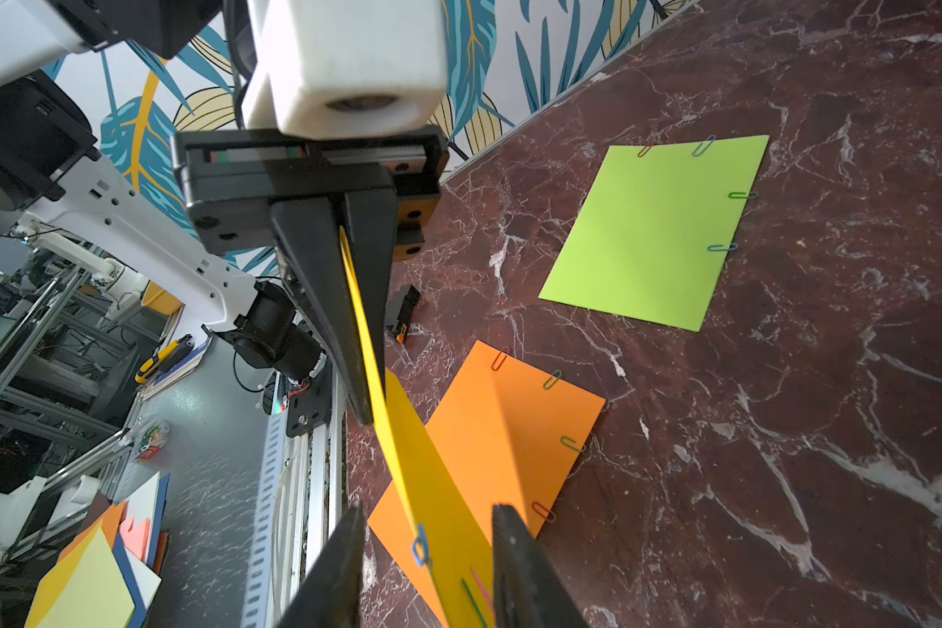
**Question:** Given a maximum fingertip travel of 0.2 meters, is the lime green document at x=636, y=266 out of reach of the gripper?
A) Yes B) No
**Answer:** A

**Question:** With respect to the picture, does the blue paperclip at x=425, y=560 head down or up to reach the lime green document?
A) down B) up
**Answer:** B

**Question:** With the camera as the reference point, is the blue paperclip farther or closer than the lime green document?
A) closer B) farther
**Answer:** A

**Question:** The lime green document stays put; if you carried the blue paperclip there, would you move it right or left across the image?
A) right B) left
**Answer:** A

